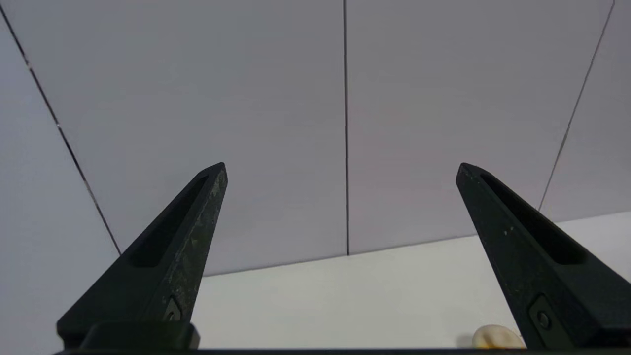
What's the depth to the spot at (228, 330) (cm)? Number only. 50.5
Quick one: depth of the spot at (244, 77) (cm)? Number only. 43.1
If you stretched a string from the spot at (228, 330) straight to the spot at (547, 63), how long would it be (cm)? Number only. 65.0
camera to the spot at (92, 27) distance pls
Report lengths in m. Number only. 0.376
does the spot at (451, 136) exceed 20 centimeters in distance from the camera yep
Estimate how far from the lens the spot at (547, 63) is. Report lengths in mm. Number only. 483
